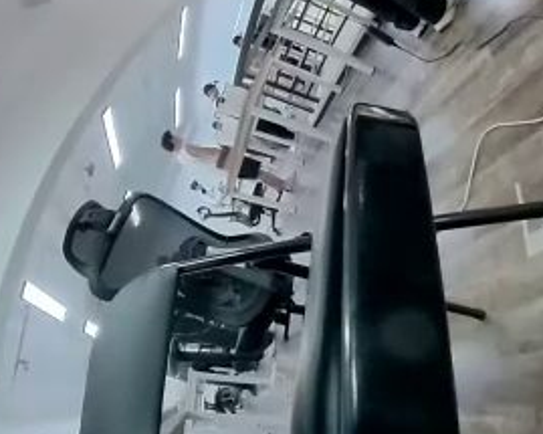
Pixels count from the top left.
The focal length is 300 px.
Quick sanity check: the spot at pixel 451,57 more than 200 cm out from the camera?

no

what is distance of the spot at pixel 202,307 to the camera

113.6 cm

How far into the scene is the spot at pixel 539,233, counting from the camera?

45.8 cm

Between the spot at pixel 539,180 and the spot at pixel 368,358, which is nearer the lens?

the spot at pixel 368,358

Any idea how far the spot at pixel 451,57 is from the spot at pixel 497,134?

55.3 cm

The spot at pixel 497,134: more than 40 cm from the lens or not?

yes

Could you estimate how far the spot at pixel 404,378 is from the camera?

8.9 cm

